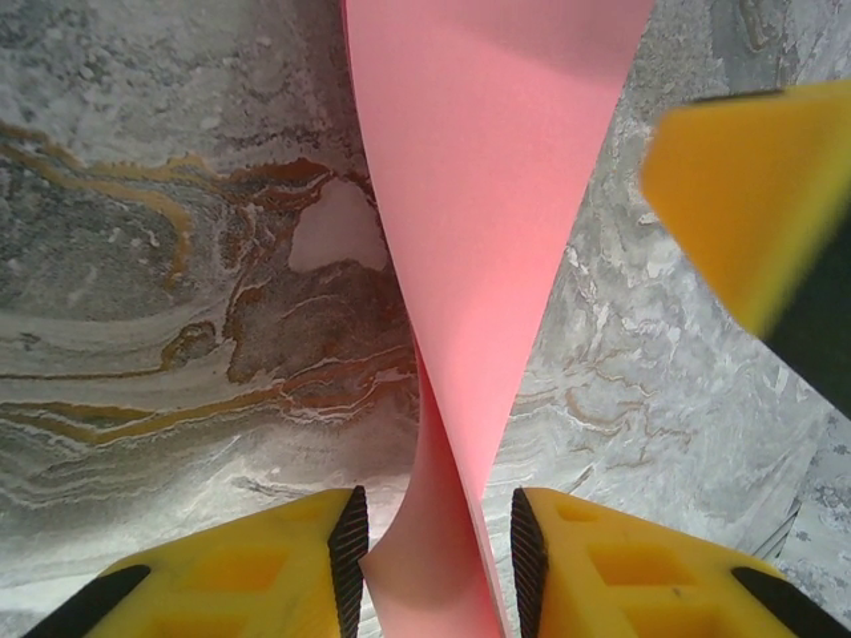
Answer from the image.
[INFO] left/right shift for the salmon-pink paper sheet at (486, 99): 0.4 in to the right
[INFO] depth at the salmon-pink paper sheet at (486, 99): 4.3 in
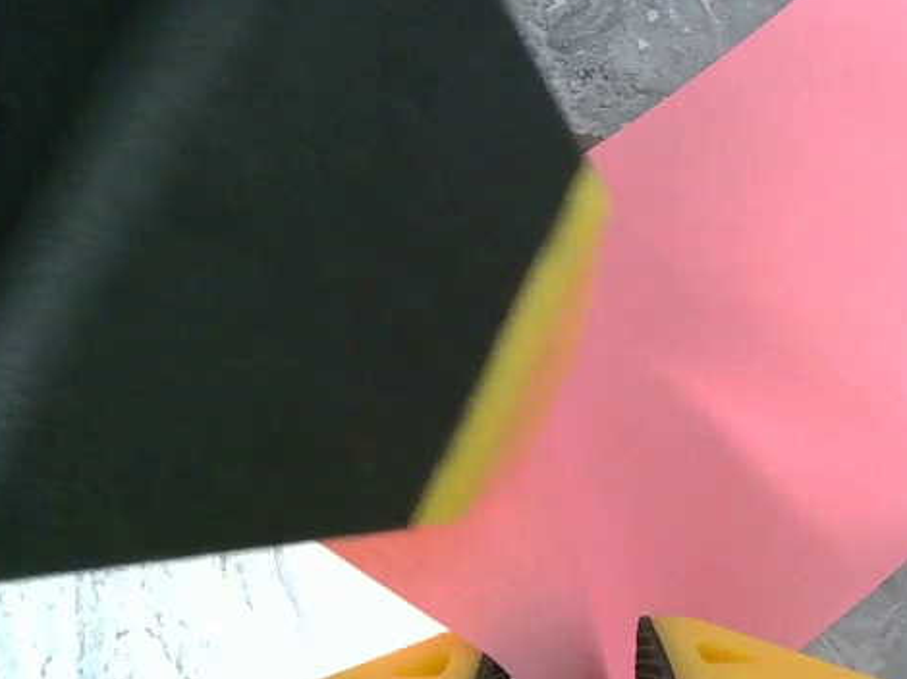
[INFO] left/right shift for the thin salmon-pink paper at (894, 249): 2.4 in to the right
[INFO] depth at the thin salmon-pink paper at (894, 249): 5.5 in
